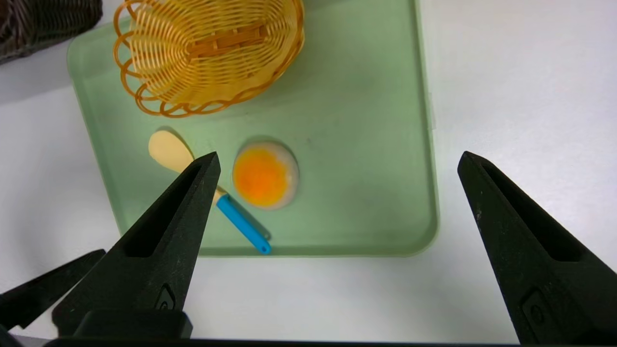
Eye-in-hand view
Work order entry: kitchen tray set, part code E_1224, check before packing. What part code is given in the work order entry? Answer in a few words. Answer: Part code E_1224
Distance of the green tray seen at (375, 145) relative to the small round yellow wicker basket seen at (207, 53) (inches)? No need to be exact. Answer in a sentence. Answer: The segment joining the small round yellow wicker basket seen at (207, 53) and the green tray seen at (375, 145) has a length of 7 inches.
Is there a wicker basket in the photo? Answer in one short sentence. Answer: Yes, there is a wicker basket in the photo.
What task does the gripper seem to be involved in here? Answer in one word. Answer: Sorting
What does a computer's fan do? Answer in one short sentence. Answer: It moves air to keep the computer's parts cool.
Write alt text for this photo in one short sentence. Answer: A gripper above a green tray holding a yellow basket, a round orange and white object, and a utensil with a blue handle.
